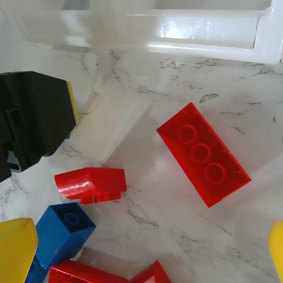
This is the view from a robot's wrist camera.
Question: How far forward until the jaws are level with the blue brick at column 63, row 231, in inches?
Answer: 2.6 inches in the pointing direction.

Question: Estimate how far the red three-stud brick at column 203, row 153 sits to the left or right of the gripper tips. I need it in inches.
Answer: 1.3 inches right, approximately.

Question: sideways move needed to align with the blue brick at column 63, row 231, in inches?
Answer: My estimate is 2.7 inches left.

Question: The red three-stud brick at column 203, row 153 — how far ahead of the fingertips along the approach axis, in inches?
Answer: Around 2.8 inches forward.

